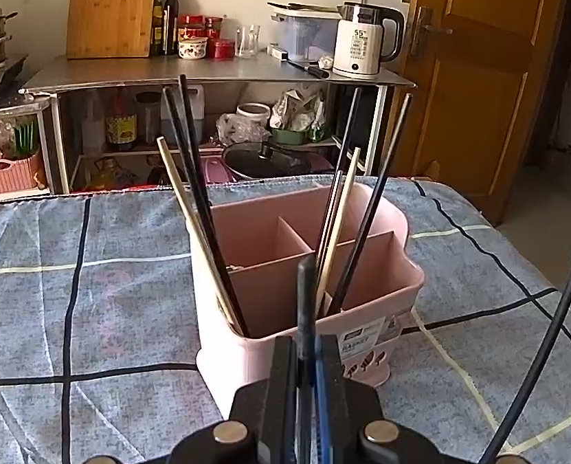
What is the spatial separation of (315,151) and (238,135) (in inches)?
11.85

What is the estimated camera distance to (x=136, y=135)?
4.668 ft

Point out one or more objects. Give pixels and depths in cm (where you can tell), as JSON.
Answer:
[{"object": "blue checked tablecloth", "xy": [34, 317], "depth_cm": 34.3}, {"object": "pink utensil caddy", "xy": [378, 296]}, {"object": "black chopstick", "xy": [306, 310]}, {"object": "stored chopsticks", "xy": [199, 193], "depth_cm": 21.1}]

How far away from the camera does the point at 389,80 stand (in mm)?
1259

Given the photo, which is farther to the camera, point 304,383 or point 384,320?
point 384,320

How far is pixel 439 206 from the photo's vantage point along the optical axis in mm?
597

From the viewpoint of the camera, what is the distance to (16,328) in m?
0.328

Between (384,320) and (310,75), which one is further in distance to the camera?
(310,75)

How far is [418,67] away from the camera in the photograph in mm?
1365

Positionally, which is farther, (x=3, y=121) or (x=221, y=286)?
(x=3, y=121)

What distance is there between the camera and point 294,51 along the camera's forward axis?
1.365m

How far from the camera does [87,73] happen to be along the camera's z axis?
1.080 m

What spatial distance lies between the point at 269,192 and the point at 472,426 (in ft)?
1.295

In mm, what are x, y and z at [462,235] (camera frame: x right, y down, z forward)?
(241, 4, 542)

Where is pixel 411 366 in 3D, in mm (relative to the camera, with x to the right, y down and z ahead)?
(110, 118, 349)

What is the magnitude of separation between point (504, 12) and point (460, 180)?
75.6 cm

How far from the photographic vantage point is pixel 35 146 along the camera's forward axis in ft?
3.448

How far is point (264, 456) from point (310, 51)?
57.13 inches
